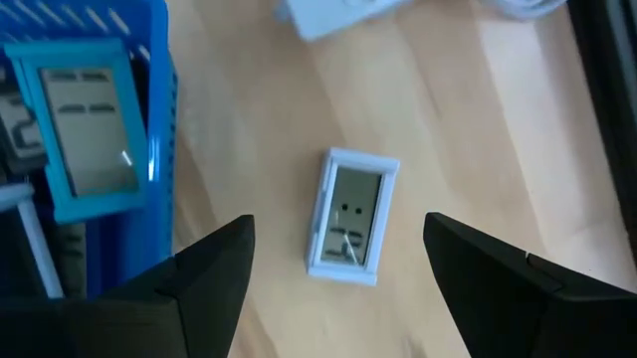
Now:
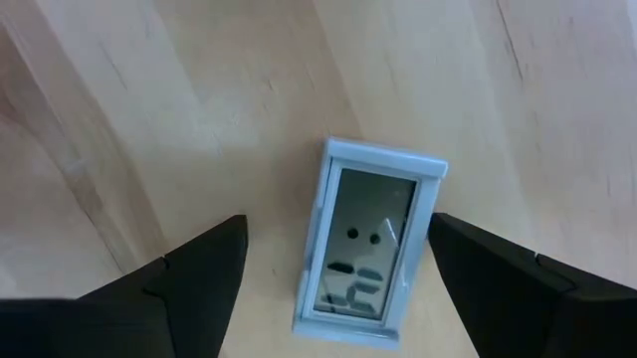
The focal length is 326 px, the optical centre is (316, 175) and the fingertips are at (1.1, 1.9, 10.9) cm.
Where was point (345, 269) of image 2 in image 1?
[340, 232]
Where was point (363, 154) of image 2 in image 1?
[351, 157]
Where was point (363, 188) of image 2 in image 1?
[351, 179]
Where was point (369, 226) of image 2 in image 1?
[355, 202]
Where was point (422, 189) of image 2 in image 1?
[385, 179]
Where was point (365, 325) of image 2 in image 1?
[354, 270]
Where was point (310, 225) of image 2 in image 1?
[316, 203]
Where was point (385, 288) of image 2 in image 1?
[365, 245]
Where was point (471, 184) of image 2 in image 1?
[414, 177]
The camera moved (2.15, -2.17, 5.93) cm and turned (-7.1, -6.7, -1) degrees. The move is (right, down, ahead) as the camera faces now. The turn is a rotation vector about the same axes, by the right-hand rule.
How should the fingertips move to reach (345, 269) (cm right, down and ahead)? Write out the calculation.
Match in image 1: (340, 232)
Lens distortion: small
Corrected for the turn = (340, 232) rotated by (7.1, 6.7, 1) degrees = (378, 192)
Disparity in y = 192 - 269 = -77 px
Pixels from centre = 192 - 175 = 17 px
Depth = (focal length * move down - pixels from centre * move ahead) / disparity = (326 * (-2.17) - 17 * 5.93) / (-77) = (-707.42 - 100.81) / (-77) = -808.23 / (-77) = 10.5 cm
Right of the camera = (x - centre x) * depth / focal length = (345 - 316) * 10.5 / 326 = 0.9 cm
Down from the camera = (y - centre y) * depth / focal length = (269 - 175) * 10.5 / 326 = 3.0 cm
Offset = (right, down, depth) - fingertips = (0.9, 3.0, 10.5) - (1.1, 1.9, 10.9) = (-0.2, 1.1, -0.4) cm
Between the fingers? yes
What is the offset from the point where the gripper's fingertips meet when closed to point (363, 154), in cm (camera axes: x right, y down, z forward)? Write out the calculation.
Match in image 1: (351, 157)
Lens distortion: small
Corrected for the turn = (351, 157) rotated by (7.1, 6.7, 1) degrees = (392, 116)
Disparity in y = 116 - 154 = -38 px
Pixels from centre = 116 - 175 = -59 px
Depth = (focal length * move down - pixels from centre * move ahead) / disparity = (326 * (-2.17) - (-59) * 5.93) / (-38) = (-707.42 - (-349.87)) / (-38) = -357.55 / (-38) = 9.4 cm
Right of the camera = (x - centre x) * depth / focal length = (363 - 316) * 9.4 / 326 = 1.4 cm
Down from the camera = (y - centre y) * depth / focal length = (154 - 175) * 9.4 / 326 = -0.6 cm
Offset = (right, down, depth) - fingertips = (1.4, -0.6, 9.4) - (1.1, 1.9, 10.9) = (0.3, -2.5, -1.5) cm
Between the fingers? no
